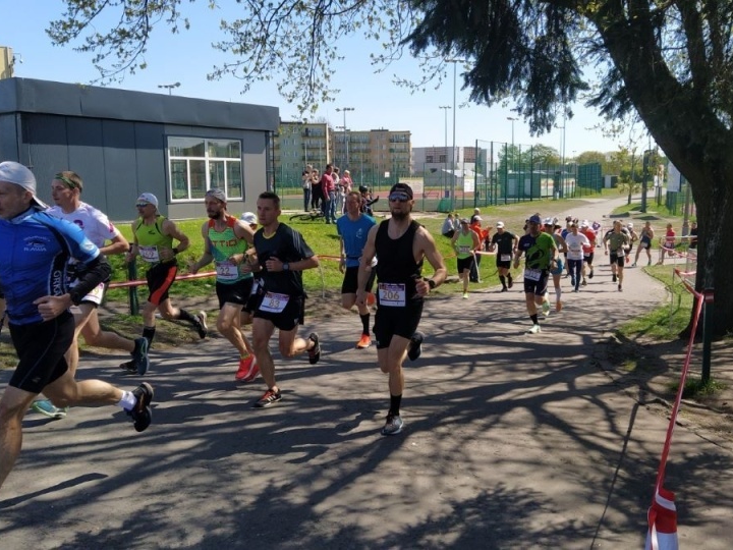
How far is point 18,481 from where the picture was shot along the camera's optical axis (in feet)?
15.6

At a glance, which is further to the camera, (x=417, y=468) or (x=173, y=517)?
(x=417, y=468)

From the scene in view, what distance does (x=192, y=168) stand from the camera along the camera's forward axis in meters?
25.5

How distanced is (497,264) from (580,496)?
1258 cm

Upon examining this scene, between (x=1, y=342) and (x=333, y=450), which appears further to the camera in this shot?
(x=1, y=342)

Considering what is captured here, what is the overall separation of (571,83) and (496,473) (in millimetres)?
6724

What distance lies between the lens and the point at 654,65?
7843 millimetres

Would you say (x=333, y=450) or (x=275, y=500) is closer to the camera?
(x=275, y=500)

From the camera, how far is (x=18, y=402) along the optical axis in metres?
4.16

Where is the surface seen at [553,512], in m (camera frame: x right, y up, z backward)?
(1.16, -1.48, -4.39)

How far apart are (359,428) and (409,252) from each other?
5.06 feet

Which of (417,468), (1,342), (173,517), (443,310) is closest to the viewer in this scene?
(173,517)

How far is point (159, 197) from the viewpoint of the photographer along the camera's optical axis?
24.3m

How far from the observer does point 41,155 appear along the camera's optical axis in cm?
2095

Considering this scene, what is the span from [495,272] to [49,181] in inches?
530

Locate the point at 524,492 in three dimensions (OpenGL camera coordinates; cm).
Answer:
(105, -145, -470)

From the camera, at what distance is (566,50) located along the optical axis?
9708 millimetres

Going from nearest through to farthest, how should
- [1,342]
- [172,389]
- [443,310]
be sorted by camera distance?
1. [172,389]
2. [1,342]
3. [443,310]

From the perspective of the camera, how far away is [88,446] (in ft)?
17.8

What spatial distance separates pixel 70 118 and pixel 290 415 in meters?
18.3

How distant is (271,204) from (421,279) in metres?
1.66

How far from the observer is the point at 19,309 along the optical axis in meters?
4.23

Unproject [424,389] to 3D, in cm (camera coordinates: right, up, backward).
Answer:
(60, -119, -736)
